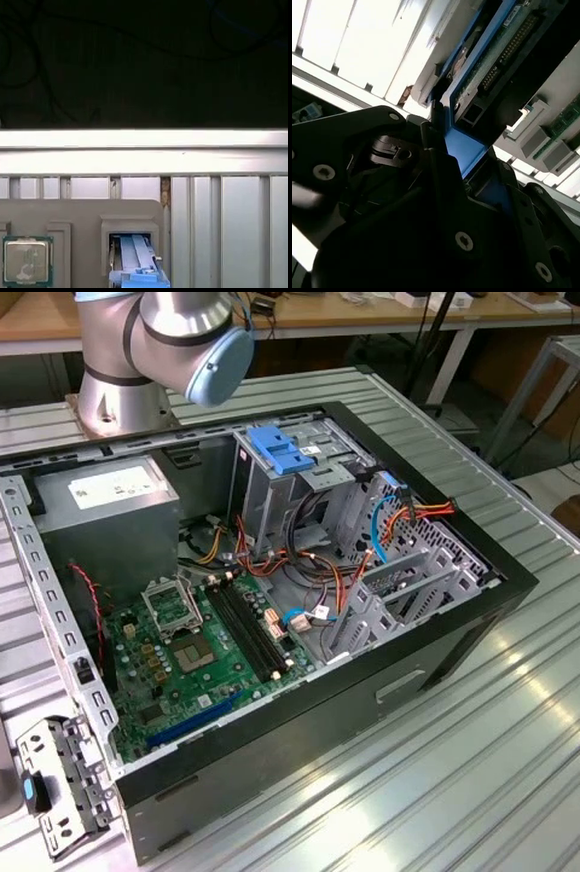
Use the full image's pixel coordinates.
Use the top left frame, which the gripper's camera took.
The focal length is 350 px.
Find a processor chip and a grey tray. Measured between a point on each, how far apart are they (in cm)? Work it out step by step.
Processor chip: pixel (28, 263), depth ~ 25.4 cm
Grey tray: pixel (86, 214), depth ~ 26.7 cm
Offset in the image plane ~ 5.4 cm
Depth offset = 26.7 - 25.4 = 1.3 cm
Straight-line distance = sqrt(offset in the image plane**2 + depth offset**2) = sqrt(5.4**2 + 1.3**2) = 5.6 cm
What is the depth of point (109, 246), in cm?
24.6
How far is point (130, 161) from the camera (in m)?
0.278
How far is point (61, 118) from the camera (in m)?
1.110
